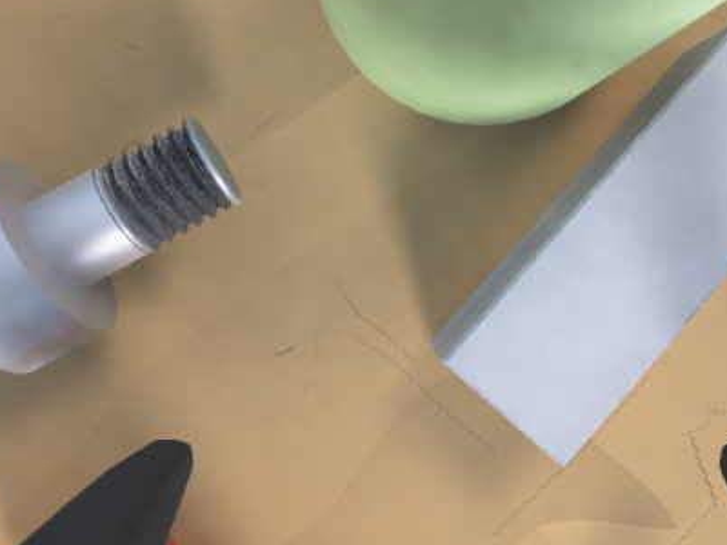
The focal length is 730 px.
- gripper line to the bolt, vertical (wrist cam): 0.043 metres up
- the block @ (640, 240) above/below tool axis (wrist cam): 0.040 metres up
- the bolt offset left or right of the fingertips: 0.071 metres to the left
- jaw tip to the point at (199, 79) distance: 0.099 metres
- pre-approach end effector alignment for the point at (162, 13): 0.064 metres to the left, 0.082 metres up
